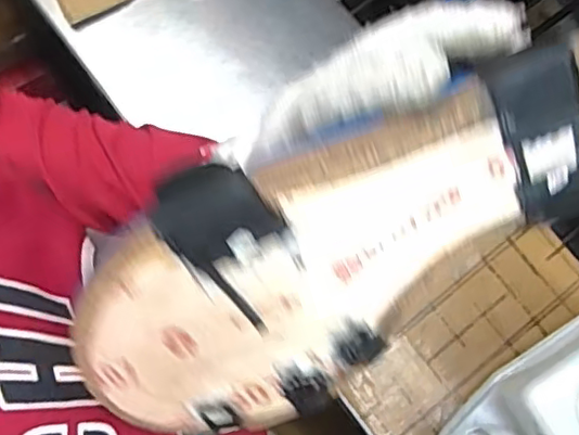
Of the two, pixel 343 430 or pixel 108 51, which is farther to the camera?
pixel 343 430

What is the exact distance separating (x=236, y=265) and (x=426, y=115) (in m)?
0.073

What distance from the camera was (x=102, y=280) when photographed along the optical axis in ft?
0.678

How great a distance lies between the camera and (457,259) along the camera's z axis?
221 mm

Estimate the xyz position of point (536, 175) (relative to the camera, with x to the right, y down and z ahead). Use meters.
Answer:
(0.081, -0.014, 0.212)

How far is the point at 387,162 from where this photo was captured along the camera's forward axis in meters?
0.194

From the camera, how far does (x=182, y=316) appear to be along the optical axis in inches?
8.14

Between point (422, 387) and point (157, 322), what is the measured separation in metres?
0.386

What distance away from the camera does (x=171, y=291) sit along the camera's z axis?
204 millimetres

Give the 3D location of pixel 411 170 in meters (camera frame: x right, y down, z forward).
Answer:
(0.037, -0.014, 0.197)

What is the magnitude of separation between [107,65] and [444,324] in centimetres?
41.0

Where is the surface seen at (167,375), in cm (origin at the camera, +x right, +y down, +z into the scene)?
(-4.1, 5.3, 22.1)

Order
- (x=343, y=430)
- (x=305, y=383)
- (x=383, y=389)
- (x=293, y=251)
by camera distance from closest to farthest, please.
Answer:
(x=293, y=251), (x=305, y=383), (x=383, y=389), (x=343, y=430)

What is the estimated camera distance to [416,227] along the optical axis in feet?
0.672

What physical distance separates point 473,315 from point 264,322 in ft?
1.304

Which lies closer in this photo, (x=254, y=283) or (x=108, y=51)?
(x=254, y=283)

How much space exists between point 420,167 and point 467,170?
18 mm

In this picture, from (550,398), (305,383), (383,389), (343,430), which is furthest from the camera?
(343,430)

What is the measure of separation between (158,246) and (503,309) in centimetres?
43.5

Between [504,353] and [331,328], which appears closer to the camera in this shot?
[331,328]

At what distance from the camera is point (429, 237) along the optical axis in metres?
0.208

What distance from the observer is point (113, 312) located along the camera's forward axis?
0.211 m

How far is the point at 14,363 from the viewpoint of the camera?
23.5 centimetres
